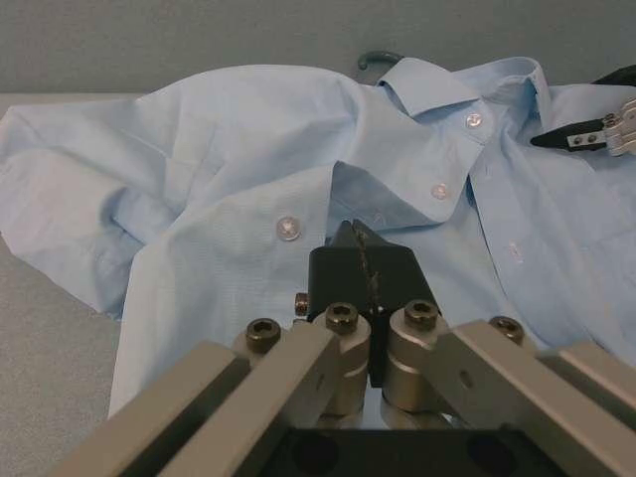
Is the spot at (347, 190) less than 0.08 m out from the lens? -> No
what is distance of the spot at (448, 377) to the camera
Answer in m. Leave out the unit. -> 0.110
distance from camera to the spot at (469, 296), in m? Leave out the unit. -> 0.209
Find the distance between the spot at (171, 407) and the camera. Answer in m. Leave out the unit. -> 0.085
